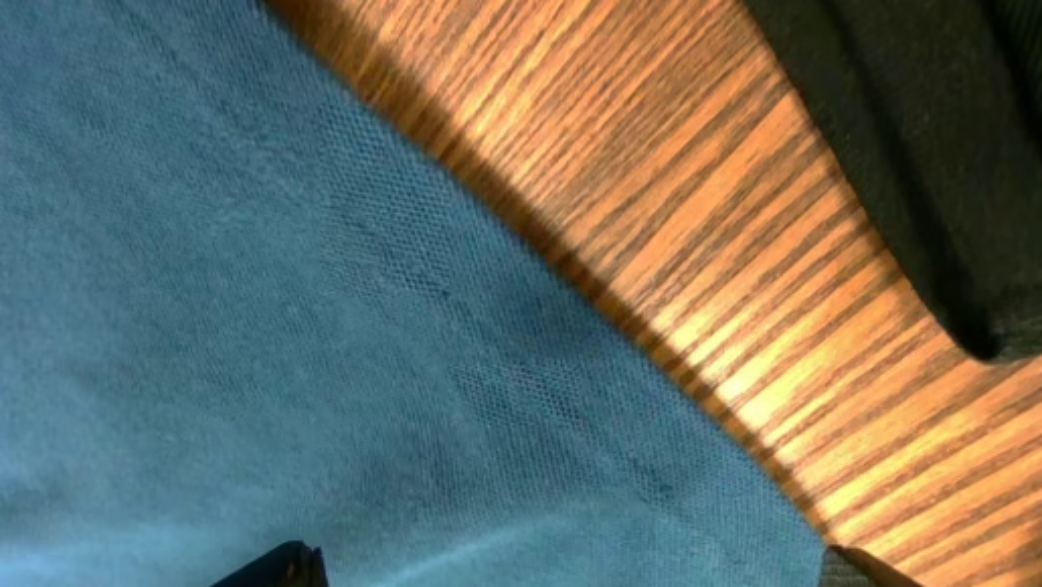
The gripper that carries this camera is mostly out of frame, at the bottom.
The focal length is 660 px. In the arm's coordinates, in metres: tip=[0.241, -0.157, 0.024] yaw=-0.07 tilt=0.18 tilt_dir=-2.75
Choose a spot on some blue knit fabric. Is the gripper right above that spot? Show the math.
Blue knit fabric: at (266, 357)
Spot straight below the gripper: (603, 428)
Error right in the picture: about -0.068 m
Error up in the picture: about 0.008 m
Picture right, in the arm's axes = (cos(yaw), sin(yaw)) = (cos(-0.07), sin(-0.07)) = (0.998, -0.070)
Picture up, in the arm's axes = (-sin(yaw), cos(yaw)) = (0.070, 0.998)
Move = error right * picture right + error up * picture up = -0.068 * (0.998, -0.070) + 0.008 * (0.070, 0.998) = (-0.067, 0.013) m
Goal = tip + move = (0.241, -0.157) + (-0.067, 0.013) = (0.174, -0.144) m
Distance to move = sqrt((-0.067)^2 + 0.013^2) = 0.068 m
Lined up (within 0.02 m)? 0.068 >= 0.02, so no
